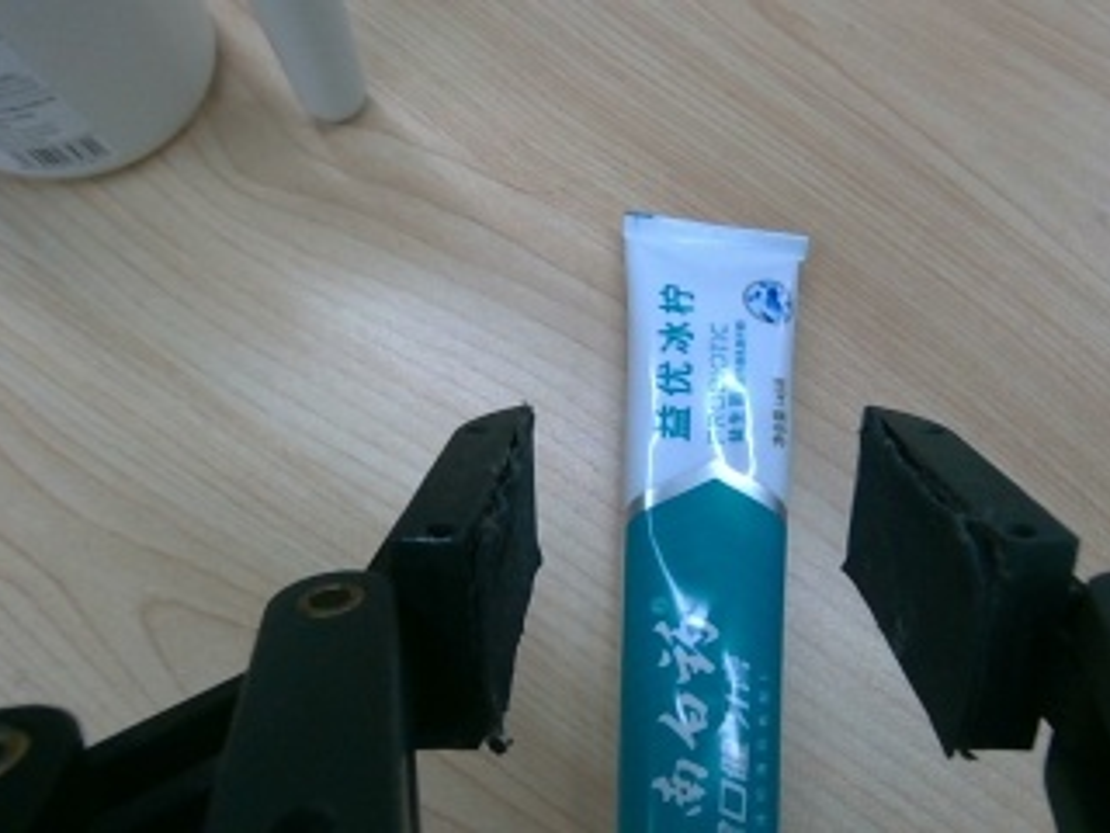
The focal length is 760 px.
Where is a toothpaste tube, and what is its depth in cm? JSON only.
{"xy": [712, 272], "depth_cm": 18.0}
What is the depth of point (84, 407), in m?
0.17
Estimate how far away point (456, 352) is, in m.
0.18
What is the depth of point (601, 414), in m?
0.18
